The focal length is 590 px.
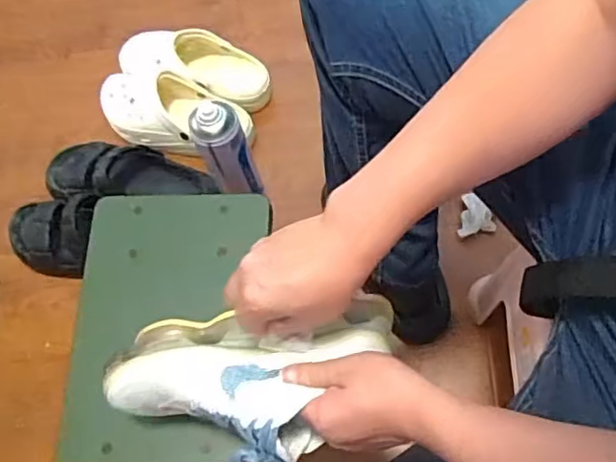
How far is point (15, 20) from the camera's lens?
1218 millimetres

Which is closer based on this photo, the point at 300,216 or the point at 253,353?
the point at 253,353

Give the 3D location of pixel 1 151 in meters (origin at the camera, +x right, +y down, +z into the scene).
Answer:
(-0.533, -0.135, 1.105)

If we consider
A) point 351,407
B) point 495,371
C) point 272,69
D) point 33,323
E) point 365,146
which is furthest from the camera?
point 272,69

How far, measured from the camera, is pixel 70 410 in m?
0.613

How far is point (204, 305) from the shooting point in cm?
65.6

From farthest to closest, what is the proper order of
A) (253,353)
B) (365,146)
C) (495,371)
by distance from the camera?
(495,371) > (365,146) > (253,353)

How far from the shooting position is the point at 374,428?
1.451 ft

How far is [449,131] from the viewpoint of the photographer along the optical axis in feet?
1.261

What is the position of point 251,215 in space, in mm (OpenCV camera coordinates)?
(-63, -16, 682)

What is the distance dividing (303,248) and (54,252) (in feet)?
1.998

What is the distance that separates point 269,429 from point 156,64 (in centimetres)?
74.9

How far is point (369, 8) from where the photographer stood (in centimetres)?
53.7

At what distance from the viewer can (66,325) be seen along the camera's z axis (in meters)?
0.929

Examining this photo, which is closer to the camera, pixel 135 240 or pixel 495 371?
pixel 135 240

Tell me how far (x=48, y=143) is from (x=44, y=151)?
0.017 meters

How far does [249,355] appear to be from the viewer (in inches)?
20.60

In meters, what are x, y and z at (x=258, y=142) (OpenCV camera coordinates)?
(-0.081, -0.149, 1.032)

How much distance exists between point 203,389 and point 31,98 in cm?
85.0

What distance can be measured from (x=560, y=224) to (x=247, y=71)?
70.7 cm

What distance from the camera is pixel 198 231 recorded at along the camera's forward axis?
0.685 m

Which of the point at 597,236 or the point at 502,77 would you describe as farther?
the point at 597,236

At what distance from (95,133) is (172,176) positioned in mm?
231
